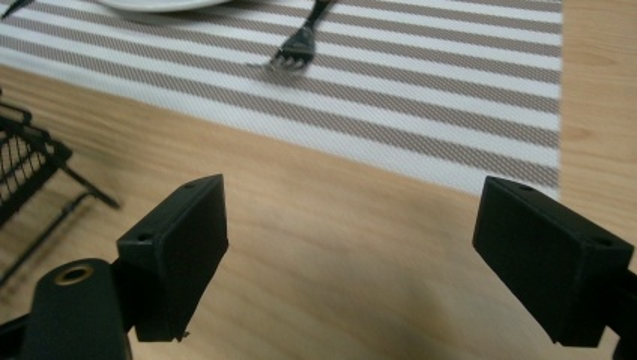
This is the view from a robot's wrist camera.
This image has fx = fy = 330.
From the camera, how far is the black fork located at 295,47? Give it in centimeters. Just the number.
20.0
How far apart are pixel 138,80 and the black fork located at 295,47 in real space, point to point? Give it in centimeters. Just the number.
10.1
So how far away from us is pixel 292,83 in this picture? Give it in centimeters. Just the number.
19.0
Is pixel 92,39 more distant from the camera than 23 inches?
Nope.
